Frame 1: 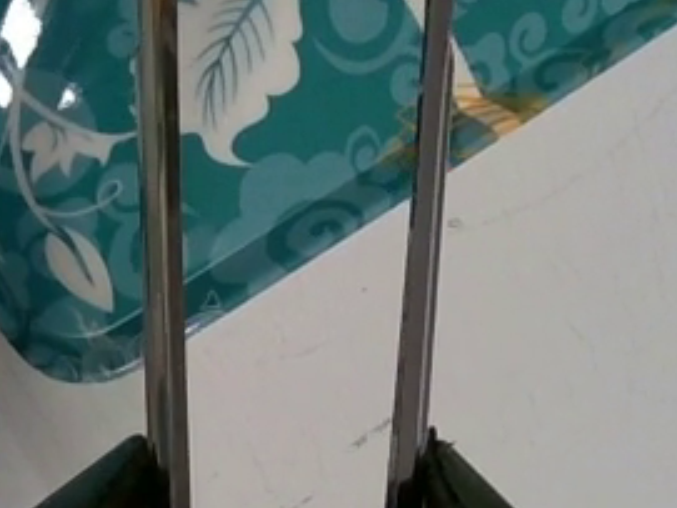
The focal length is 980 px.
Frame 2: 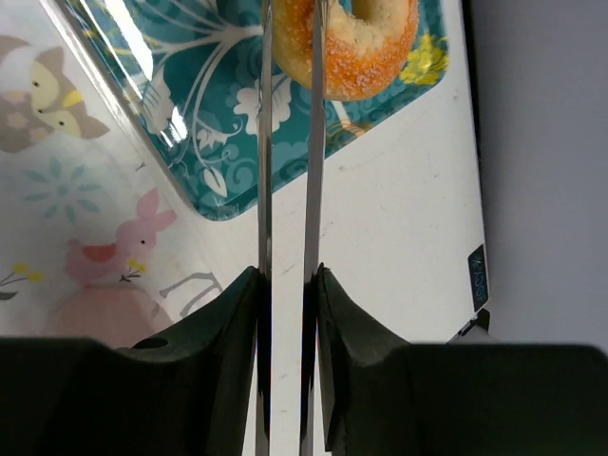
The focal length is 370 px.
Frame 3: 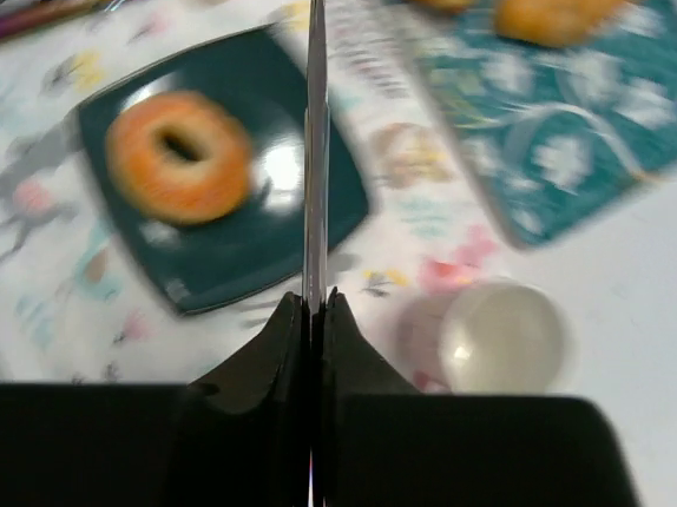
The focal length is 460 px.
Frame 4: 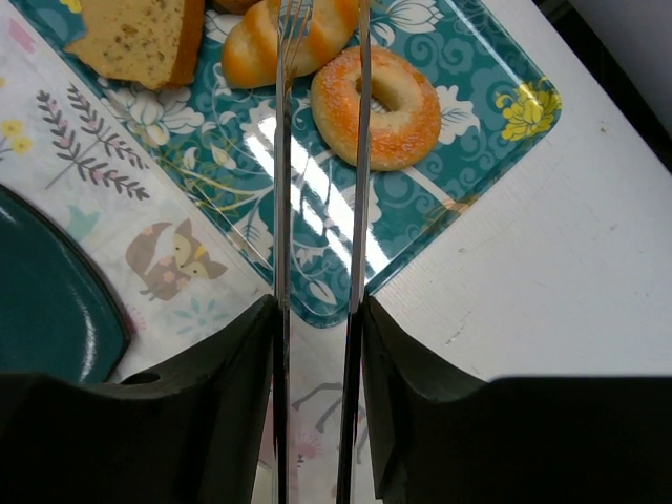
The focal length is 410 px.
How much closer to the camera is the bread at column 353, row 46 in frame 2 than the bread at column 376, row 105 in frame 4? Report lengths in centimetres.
11.4
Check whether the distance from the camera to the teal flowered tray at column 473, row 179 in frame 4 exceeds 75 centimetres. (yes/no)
No.
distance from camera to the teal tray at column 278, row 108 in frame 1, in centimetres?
26.2
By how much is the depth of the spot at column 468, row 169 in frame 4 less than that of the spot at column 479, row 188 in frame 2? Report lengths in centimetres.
12.9
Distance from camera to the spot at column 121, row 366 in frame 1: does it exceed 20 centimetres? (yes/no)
Yes.
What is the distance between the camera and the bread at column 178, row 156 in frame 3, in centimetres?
31.4
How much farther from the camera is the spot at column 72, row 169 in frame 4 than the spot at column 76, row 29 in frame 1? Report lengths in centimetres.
7.4
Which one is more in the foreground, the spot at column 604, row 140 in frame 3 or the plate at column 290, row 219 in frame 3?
plate at column 290, row 219 in frame 3
